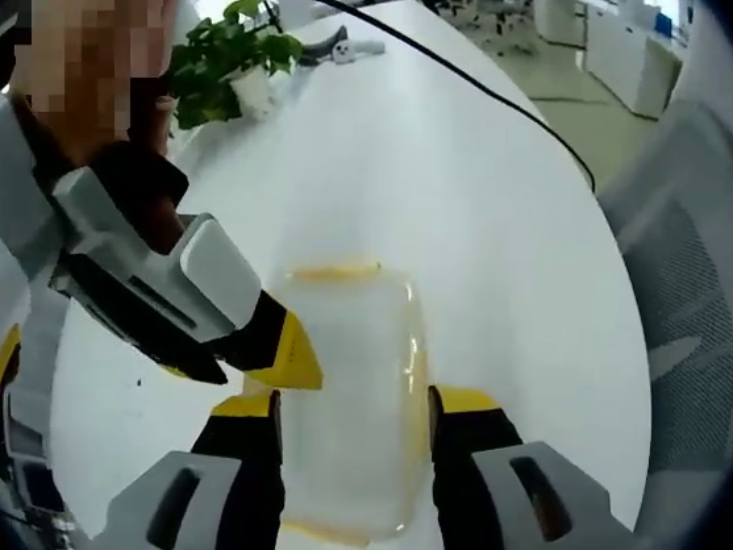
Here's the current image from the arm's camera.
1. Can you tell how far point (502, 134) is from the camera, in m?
approximately 0.305 m
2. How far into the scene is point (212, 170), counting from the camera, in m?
approximately 0.456 m
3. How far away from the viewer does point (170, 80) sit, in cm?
approximately 32.1 cm
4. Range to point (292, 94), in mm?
approximately 527 mm
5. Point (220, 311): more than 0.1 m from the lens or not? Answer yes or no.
no
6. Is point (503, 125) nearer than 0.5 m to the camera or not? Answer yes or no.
yes
